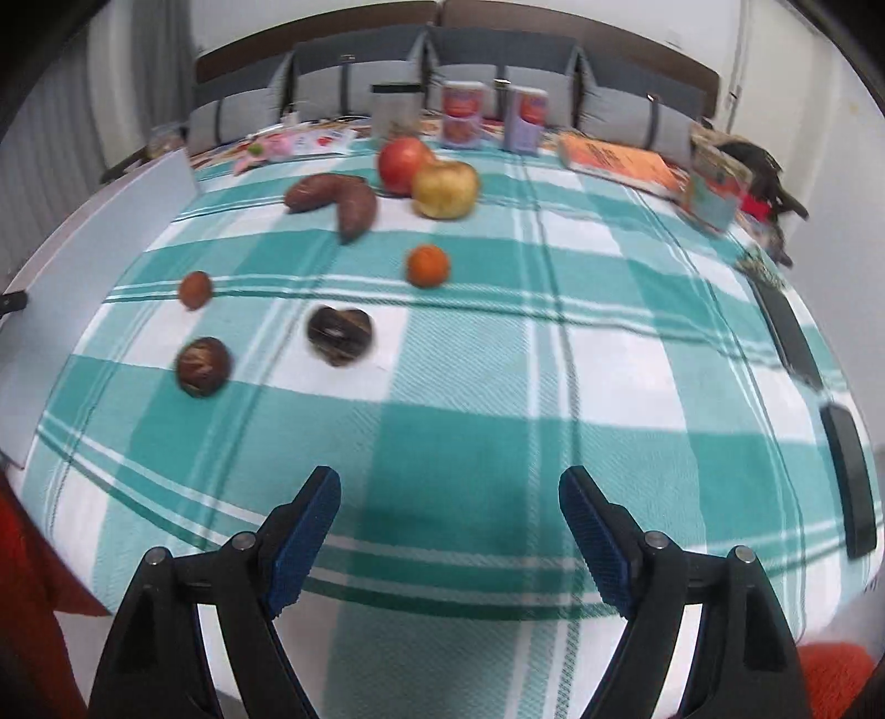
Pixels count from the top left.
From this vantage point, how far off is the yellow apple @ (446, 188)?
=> The depth is 26 centimetres.
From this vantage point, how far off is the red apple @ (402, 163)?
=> The depth is 29 centimetres.
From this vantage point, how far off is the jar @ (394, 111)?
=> The depth is 40 centimetres.
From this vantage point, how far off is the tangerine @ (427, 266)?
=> The depth is 22 centimetres.
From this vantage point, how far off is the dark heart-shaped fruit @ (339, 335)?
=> The depth is 17 centimetres.
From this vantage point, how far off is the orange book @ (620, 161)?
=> The depth is 43 centimetres.
